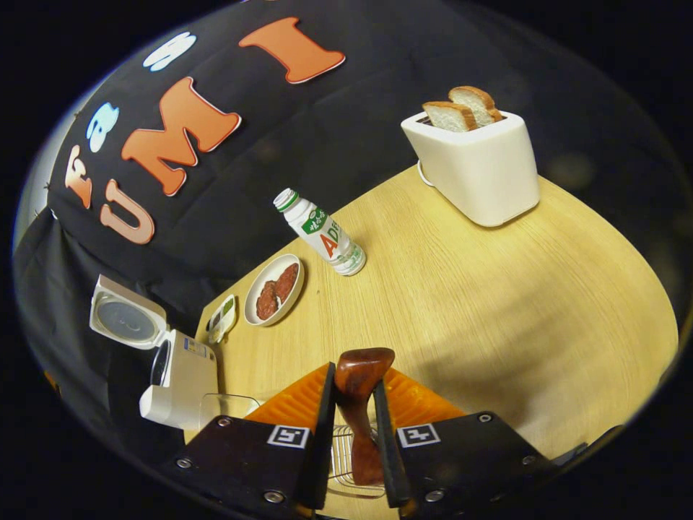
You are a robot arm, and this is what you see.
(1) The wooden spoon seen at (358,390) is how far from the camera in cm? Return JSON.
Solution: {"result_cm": 10.9}
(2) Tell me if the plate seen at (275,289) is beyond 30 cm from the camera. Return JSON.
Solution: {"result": true}
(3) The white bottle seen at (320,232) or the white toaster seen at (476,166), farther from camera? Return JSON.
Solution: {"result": "white bottle"}
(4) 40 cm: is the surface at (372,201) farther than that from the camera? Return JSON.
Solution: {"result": true}
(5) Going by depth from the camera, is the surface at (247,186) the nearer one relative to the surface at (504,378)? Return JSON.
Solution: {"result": false}
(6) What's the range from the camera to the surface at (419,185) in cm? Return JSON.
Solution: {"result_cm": 46.5}
